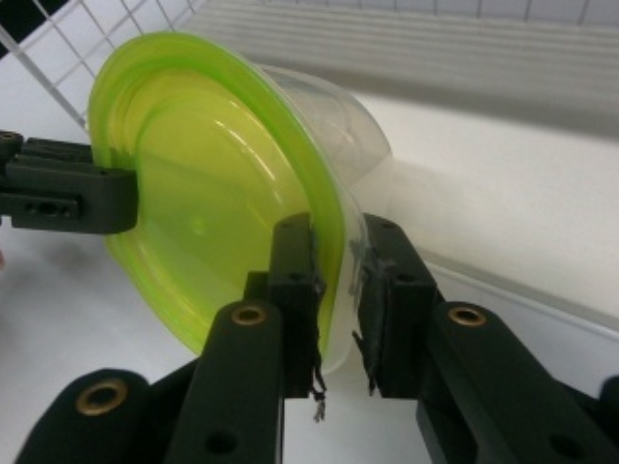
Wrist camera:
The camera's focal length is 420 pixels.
Which is nearer in depth, the point at (176, 82) or the point at (89, 331)? Tell me briefly. Answer: Pretty sure it's the point at (176, 82).
For this image, is the camera closer to the point at (587, 202) or not, when compared with the point at (118, 304)? Answer yes or no. Answer: yes
Say the depth of the point at (457, 377). Use mm. Tell me briefly. Answer: Maybe 61 millimeters.
Would you say the point at (552, 236) sits under 400 millimeters away from the camera? Answer yes or no. Answer: yes
Depth to the point at (91, 207), please. Use mm. Tell me briefly. Answer: Depth: 119 millimeters.
how far is the point at (89, 331) from the point at (118, 304) in real life
Use mm. Tell me briefly. Answer: Around 19 millimeters.
